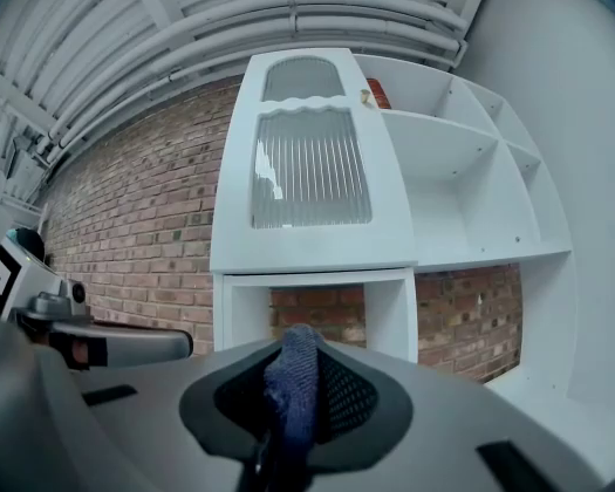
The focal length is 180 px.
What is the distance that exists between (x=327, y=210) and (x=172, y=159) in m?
0.894

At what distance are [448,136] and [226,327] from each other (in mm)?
625

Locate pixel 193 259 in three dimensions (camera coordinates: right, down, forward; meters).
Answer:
(-0.409, 0.046, 0.570)

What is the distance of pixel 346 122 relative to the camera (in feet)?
0.964

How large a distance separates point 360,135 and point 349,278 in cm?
24.2

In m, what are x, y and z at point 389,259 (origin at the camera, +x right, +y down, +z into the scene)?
(0.110, 0.017, 0.225)

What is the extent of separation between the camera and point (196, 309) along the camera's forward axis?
0.527 meters

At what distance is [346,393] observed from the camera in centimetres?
6.0

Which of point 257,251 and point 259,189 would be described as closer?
point 257,251

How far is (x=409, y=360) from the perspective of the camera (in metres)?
0.205

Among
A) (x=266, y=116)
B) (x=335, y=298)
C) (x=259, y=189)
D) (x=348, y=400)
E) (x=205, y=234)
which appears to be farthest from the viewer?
(x=205, y=234)

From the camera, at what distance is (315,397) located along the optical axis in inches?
2.52

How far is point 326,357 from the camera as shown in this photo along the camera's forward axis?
0.078m

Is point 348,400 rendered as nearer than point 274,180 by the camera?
Yes

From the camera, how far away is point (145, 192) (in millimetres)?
658

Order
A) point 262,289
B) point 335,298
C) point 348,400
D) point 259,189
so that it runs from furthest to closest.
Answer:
point 335,298
point 262,289
point 259,189
point 348,400

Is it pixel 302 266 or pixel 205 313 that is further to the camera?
pixel 205 313

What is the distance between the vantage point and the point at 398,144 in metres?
0.390

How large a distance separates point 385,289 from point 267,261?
0.714ft

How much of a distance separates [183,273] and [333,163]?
0.618 metres

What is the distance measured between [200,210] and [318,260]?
594 mm

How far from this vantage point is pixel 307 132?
0.290m

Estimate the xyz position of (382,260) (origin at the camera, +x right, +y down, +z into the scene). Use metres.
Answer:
(0.100, 0.019, 0.225)
